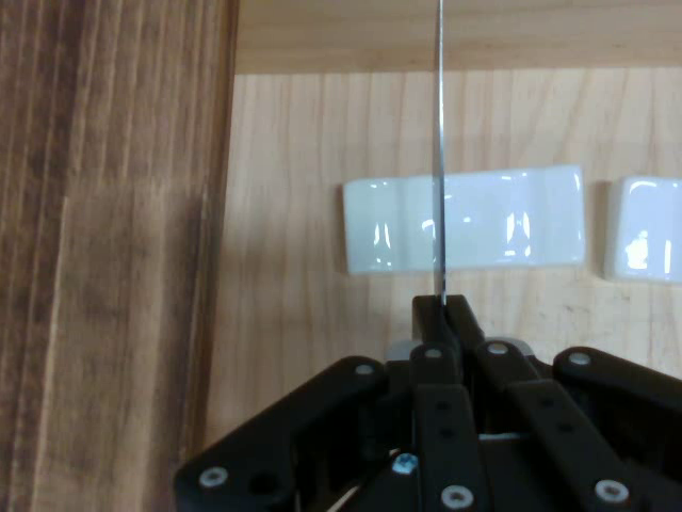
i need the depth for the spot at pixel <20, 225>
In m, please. 0.214 meters
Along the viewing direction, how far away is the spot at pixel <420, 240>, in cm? 27.7 centimeters
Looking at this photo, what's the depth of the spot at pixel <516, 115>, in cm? 29.7 centimeters
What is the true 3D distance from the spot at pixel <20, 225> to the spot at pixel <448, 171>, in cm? 17.9 centimeters
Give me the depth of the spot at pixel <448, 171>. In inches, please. 11.7 inches
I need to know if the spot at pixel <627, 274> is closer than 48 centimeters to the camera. Yes
